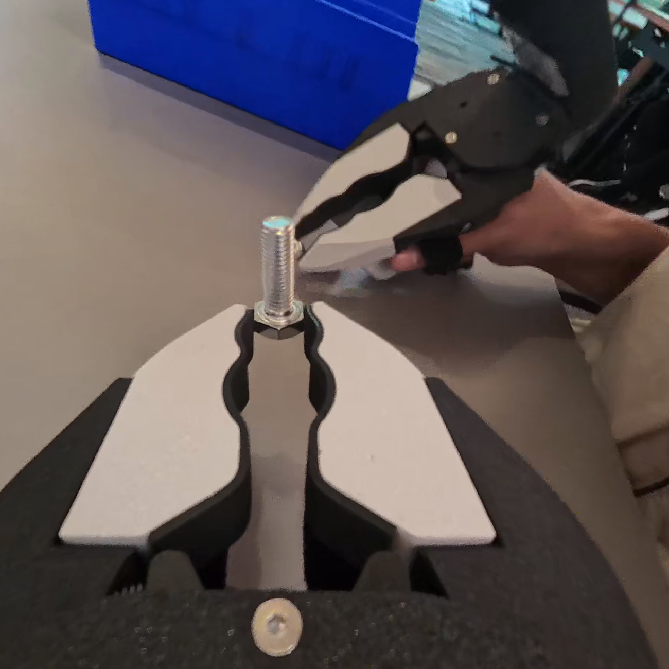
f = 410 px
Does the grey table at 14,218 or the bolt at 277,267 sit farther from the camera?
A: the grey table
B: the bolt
A
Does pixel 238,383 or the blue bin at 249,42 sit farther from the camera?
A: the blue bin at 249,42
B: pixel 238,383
A
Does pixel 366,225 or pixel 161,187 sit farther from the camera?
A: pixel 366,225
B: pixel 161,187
B
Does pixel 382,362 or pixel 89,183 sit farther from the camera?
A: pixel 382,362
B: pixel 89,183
B
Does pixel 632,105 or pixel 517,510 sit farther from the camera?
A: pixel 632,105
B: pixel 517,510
A
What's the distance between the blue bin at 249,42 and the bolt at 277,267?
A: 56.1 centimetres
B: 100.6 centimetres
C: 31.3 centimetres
C
